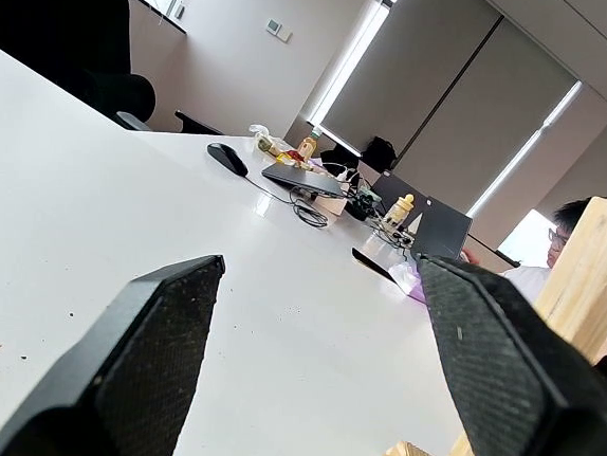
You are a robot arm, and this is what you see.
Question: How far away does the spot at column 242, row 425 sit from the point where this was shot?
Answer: about 199 mm

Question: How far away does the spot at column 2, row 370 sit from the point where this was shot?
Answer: about 153 mm

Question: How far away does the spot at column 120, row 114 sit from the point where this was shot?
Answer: about 990 mm

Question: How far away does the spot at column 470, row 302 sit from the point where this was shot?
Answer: about 67 mm

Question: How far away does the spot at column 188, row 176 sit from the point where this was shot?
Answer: about 523 mm

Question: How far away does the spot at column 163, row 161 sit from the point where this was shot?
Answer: about 515 mm

